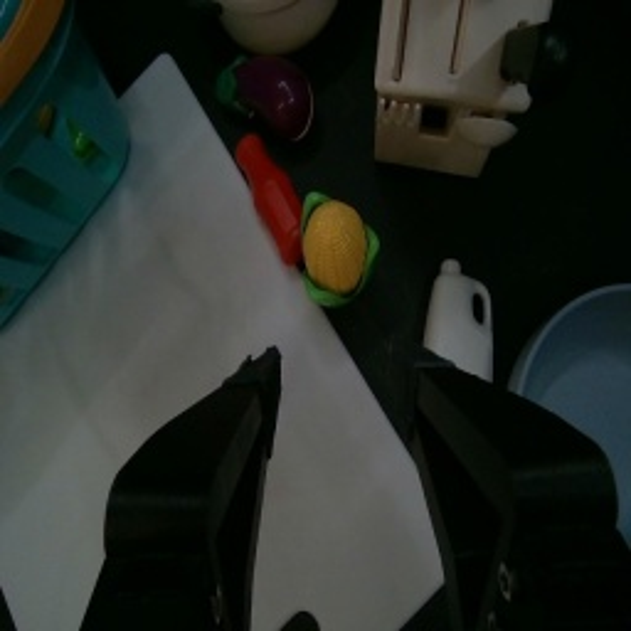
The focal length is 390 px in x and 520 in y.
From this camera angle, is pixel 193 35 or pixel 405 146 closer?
pixel 405 146

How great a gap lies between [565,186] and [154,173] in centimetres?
29.0

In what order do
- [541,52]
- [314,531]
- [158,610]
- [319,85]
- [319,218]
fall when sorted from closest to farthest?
1. [158,610]
2. [541,52]
3. [319,218]
4. [314,531]
5. [319,85]

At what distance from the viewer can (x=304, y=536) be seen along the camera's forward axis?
0.24 metres

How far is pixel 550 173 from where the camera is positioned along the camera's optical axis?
0.25 meters

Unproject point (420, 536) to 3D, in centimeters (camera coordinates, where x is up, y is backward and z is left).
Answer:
(-10.0, -23.4, -6.4)

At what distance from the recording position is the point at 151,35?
310 mm

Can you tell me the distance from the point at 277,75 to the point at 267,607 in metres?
0.26

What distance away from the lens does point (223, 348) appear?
0.27 meters

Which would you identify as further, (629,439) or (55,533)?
(55,533)

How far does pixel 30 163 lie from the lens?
204 mm

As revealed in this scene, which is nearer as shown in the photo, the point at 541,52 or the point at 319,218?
the point at 541,52

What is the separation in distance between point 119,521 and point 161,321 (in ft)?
0.73

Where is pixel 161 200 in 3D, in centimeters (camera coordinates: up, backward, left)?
(6.5, -29.0, 11.6)

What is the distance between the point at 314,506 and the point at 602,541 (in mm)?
193

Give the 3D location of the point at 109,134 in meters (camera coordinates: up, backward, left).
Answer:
(0.090, -0.254, 0.136)

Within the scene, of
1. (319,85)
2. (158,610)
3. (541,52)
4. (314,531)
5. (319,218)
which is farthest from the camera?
(319,85)

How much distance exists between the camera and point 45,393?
283mm

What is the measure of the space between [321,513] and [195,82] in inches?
10.03

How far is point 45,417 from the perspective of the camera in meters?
0.28

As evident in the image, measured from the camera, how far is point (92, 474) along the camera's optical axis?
0.27m

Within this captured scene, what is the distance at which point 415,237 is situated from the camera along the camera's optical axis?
10.21 inches

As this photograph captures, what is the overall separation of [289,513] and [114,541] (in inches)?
7.43
